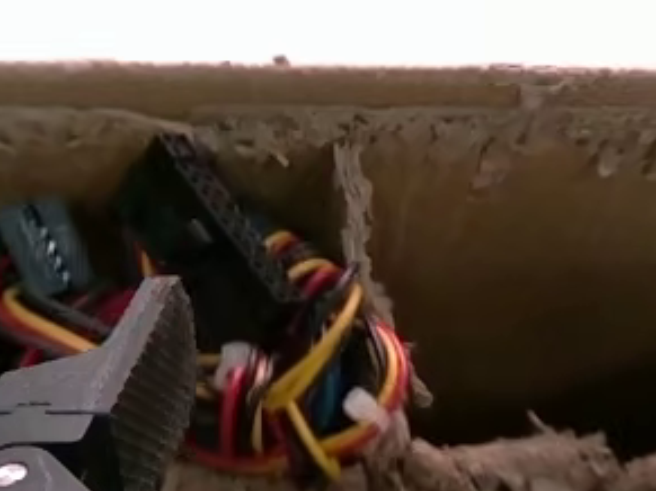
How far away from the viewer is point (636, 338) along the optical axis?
1.044 feet

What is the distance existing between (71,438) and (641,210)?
0.638 feet

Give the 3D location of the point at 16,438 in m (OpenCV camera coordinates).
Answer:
(-0.033, 0.021, 0.110)

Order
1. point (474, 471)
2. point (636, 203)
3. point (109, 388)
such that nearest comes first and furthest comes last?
1. point (109, 388)
2. point (474, 471)
3. point (636, 203)

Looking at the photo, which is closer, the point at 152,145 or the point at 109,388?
the point at 109,388

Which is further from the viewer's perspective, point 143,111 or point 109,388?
point 143,111

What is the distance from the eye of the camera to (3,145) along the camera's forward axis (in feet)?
0.714

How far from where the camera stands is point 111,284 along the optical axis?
9.03 inches

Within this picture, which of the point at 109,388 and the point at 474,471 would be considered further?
the point at 474,471

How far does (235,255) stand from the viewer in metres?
0.196

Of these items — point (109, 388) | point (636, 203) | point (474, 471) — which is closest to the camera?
point (109, 388)

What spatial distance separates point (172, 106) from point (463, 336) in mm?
126

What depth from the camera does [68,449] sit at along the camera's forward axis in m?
0.109

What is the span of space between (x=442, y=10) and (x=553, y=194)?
395 mm

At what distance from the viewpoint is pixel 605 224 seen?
266mm

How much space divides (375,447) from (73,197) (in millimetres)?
94

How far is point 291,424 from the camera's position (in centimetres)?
17.7

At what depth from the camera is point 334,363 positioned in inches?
7.33

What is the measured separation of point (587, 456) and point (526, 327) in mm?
108

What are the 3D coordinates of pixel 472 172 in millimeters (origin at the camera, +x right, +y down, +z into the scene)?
(36, -18, 242)

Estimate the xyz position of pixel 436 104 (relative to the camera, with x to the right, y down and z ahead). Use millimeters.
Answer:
(26, -33, 227)

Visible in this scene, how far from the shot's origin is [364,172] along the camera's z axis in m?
0.236

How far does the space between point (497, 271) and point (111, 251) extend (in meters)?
0.106
